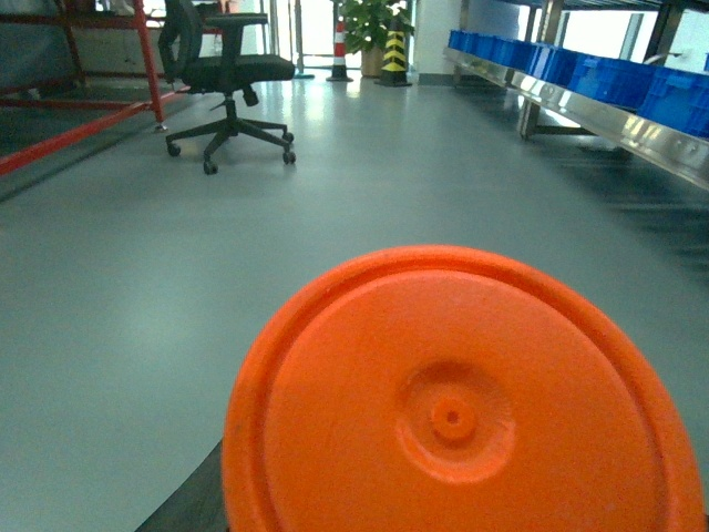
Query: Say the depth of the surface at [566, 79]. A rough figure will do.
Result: 1973 millimeters.
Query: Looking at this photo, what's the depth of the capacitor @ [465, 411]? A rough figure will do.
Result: 82 millimeters.
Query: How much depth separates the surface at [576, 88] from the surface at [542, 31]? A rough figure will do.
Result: 548 millimeters.
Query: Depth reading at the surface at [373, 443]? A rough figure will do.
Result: 81 millimeters.
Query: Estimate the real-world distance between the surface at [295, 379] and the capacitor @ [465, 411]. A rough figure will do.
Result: 32 millimeters.
